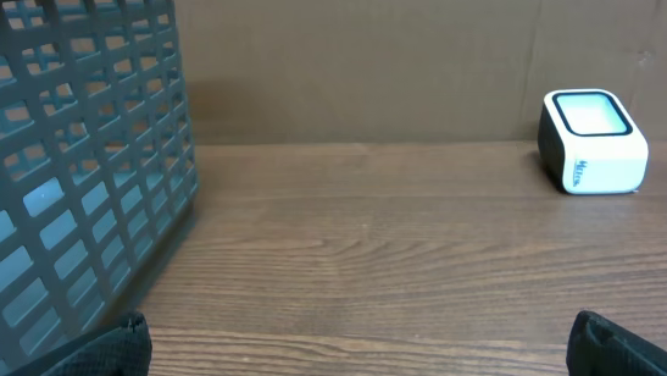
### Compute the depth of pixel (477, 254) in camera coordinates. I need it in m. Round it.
0.37 m or so.

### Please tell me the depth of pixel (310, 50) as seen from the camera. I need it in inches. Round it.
The camera is 23 in from pixel (310, 50).

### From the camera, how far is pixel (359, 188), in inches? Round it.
The camera is 20 in from pixel (359, 188).

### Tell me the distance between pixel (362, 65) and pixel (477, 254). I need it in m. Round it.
Straight line: 0.33 m.

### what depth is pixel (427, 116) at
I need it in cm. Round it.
Estimated at 60 cm.

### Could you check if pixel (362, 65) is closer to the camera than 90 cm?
yes

